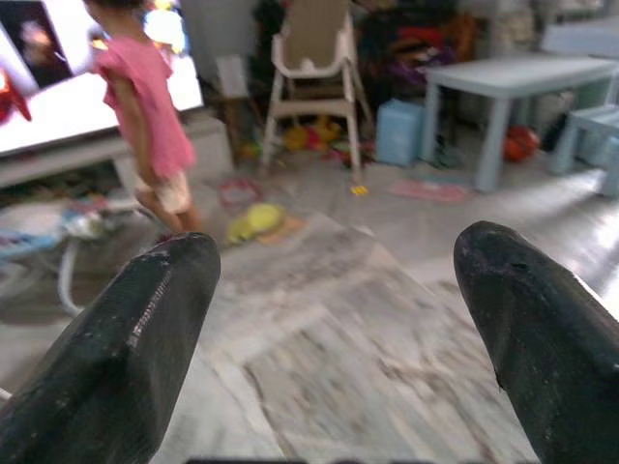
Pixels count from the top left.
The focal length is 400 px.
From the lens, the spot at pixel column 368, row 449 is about 863 mm away.
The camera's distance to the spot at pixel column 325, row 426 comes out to 915 mm.
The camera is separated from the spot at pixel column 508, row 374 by 78 mm.
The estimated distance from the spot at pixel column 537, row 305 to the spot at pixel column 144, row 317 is 66 mm.
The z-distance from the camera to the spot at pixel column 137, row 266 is 74 mm.
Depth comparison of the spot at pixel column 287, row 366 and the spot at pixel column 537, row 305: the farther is the spot at pixel column 287, row 366.
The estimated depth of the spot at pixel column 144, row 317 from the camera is 64 mm.
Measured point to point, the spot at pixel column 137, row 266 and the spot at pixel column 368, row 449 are 933 mm apart.
